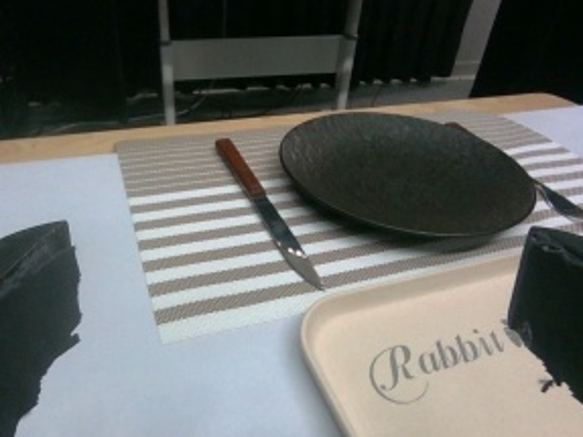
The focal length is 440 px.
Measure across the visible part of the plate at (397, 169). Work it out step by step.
Real size: about 20.2 cm
Edges: (282, 150), (535, 200)
Size in the image = sqrt((535 - 282)^2 + (200 - 150)^2) = 258 px
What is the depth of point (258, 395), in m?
0.216
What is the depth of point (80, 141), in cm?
46.6
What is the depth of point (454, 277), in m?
0.281
